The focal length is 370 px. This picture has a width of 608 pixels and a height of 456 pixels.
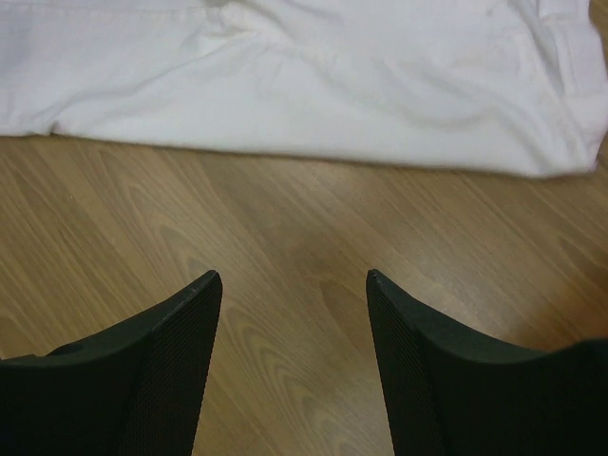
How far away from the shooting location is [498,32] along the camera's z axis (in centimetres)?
26.2

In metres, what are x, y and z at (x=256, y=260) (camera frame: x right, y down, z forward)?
(-0.038, 0.024, 0.287)

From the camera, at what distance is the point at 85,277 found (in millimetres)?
311

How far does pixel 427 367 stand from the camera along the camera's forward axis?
0.073 m

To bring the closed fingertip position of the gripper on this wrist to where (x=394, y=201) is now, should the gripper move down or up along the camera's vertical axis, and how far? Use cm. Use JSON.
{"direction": "up", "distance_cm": 4.0}

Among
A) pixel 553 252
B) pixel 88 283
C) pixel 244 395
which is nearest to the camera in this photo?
pixel 553 252

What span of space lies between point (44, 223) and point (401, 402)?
1.128 ft

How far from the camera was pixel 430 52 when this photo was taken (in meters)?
0.270

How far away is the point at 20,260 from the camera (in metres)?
0.323

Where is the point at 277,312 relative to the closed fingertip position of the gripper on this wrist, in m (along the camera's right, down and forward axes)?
(-0.016, 0.042, 0.133)

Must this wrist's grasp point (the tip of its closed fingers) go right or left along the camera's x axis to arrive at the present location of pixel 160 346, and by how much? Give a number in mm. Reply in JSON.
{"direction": "left", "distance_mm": 28}

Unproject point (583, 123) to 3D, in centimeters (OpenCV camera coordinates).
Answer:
(19.0, -7.3, 25.3)

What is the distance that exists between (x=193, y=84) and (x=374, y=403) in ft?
0.922

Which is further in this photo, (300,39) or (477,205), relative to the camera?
(300,39)

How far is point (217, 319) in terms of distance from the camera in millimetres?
137

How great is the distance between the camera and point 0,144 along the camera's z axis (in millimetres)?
336

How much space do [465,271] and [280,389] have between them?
0.525 feet

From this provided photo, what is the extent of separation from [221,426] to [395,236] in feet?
0.638

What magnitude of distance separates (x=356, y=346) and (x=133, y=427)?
0.213m

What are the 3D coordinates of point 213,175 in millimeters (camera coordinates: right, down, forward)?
(-75, -44, 299)

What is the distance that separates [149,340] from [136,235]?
0.248 meters

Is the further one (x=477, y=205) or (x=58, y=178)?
(x=58, y=178)

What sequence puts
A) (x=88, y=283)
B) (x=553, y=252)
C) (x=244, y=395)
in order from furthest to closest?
(x=88, y=283), (x=244, y=395), (x=553, y=252)

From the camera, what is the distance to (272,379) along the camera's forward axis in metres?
0.278

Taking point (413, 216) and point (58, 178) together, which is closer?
point (413, 216)

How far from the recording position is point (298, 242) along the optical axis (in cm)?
28.3

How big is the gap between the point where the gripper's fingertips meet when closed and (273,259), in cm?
13.8
